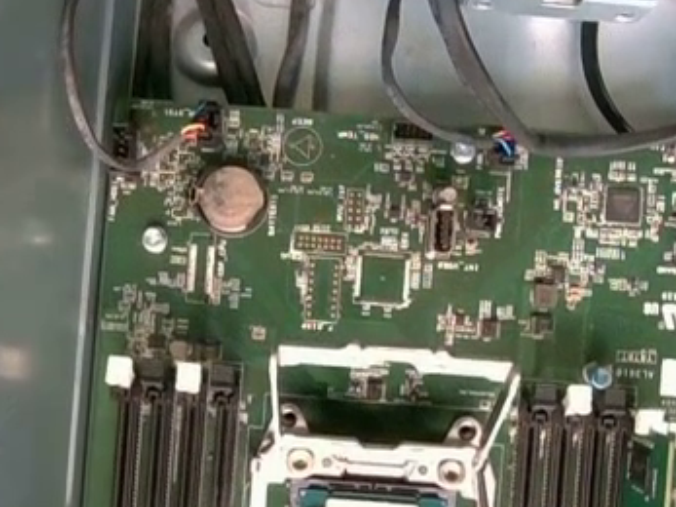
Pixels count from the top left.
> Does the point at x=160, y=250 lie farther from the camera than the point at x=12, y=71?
Yes
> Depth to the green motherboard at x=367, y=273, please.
About 0.242 meters
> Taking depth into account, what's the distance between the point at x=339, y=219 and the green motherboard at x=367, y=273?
About 0.019 meters
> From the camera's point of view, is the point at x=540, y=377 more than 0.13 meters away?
Yes
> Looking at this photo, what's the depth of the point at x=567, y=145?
About 0.233 meters
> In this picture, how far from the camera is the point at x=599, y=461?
About 0.234 meters
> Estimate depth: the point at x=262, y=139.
About 0.245 meters
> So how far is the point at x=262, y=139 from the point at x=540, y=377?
About 0.115 meters
